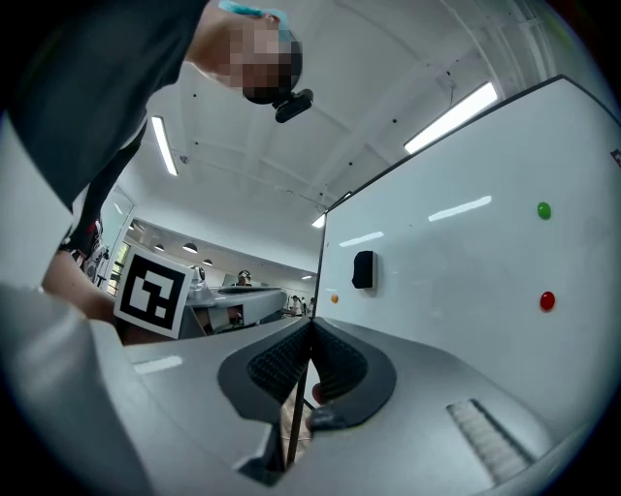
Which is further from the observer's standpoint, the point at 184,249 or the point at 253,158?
the point at 184,249

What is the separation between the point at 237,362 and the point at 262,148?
3236mm

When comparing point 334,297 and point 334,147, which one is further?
point 334,147

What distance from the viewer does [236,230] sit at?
3.81 m

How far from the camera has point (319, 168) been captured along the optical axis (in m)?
2.81

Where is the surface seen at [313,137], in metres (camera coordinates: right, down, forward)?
(0.037, -1.866, 2.208)

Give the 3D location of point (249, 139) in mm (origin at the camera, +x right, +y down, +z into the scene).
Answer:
(-1177, -1983, 2309)

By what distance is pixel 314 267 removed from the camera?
4777mm

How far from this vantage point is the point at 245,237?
390.9 centimetres

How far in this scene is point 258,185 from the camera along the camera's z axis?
3413mm

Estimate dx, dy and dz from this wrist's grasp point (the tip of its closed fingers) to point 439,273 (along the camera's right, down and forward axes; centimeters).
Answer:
(28.5, 1.2, 15.0)

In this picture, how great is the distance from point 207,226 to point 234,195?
1149 mm

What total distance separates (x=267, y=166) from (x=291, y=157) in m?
0.61

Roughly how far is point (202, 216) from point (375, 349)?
460.7cm

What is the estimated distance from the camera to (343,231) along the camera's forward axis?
59.7 cm

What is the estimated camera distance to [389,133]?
5.966 feet

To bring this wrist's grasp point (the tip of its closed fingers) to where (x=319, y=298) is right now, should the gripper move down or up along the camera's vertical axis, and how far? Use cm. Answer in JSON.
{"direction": "down", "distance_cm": 17.3}

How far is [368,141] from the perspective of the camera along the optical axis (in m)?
2.06

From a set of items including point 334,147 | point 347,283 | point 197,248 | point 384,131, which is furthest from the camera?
point 197,248

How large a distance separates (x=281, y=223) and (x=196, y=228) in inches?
96.16

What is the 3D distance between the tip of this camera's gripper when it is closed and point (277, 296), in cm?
6.6

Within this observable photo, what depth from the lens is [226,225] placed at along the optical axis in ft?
12.13

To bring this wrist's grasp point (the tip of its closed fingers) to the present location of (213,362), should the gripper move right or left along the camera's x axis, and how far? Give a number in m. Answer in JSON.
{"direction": "left", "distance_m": 0.033}

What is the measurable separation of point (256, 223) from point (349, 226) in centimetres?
389.9

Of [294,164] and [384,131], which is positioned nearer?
[384,131]

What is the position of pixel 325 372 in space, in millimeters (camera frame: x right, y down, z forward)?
(9, 87, 80)

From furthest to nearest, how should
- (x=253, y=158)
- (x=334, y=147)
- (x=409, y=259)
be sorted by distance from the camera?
(x=253, y=158), (x=334, y=147), (x=409, y=259)
